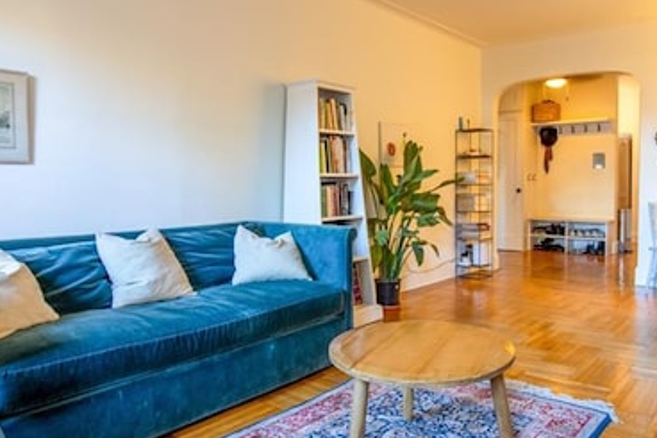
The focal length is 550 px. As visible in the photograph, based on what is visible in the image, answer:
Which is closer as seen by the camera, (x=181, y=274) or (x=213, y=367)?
(x=213, y=367)

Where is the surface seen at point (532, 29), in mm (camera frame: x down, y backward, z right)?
(-1963, -5569, 2132)

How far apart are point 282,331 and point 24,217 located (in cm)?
140

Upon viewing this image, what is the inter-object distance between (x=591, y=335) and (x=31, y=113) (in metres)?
3.60

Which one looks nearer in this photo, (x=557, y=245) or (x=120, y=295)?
(x=120, y=295)

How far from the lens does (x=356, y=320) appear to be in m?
3.90

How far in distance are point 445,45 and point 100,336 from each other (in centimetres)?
480

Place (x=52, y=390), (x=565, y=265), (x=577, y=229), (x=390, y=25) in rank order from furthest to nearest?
(x=577, y=229) > (x=565, y=265) > (x=390, y=25) > (x=52, y=390)

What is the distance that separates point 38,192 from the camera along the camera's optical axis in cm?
294

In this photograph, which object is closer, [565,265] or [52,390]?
[52,390]

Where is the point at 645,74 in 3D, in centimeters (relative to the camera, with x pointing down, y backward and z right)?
(-144, -526, 317)

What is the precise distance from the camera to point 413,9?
16.6ft

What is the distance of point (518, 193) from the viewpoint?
8.17 metres

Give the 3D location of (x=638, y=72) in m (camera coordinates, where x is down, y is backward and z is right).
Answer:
(-1.47, -5.30, 3.12)

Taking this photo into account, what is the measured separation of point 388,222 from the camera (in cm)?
473

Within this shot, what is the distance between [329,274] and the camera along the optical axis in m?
3.32

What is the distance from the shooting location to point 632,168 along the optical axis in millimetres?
8400

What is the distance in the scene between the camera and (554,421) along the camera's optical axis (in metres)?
2.36

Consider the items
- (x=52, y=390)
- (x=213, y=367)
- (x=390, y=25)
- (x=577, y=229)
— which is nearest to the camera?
(x=52, y=390)

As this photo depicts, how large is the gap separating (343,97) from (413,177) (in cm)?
93

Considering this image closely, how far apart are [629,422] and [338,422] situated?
1.29m

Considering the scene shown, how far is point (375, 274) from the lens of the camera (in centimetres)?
482

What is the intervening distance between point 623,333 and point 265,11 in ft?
11.1
